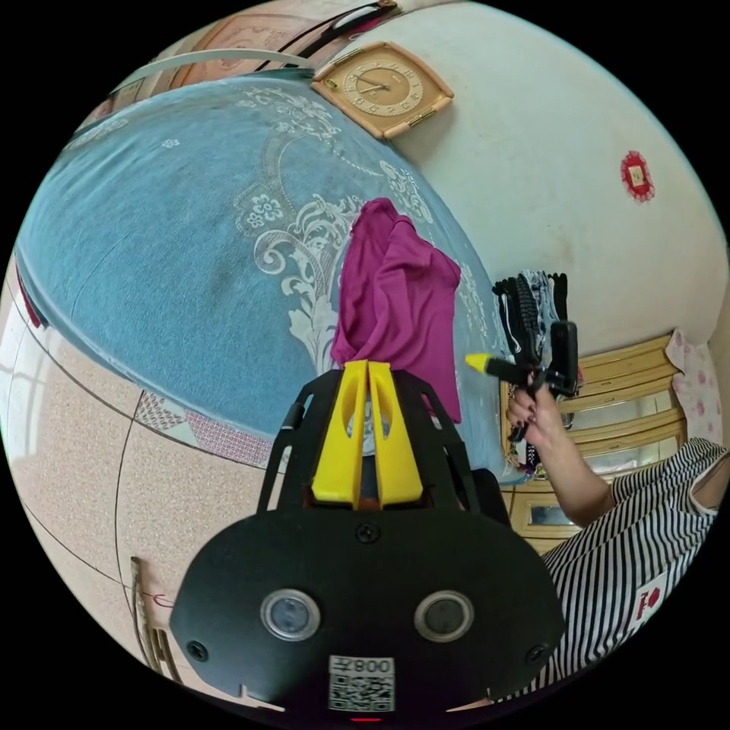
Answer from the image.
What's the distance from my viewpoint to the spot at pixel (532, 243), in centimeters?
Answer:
110.4 cm
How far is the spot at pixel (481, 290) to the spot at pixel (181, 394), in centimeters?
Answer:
146.8 cm
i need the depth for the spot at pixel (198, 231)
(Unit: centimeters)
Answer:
18.6 cm
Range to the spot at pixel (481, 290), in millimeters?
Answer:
1182 mm
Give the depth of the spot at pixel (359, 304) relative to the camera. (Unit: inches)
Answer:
14.2 in
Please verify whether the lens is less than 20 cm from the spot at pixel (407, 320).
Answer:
Nope
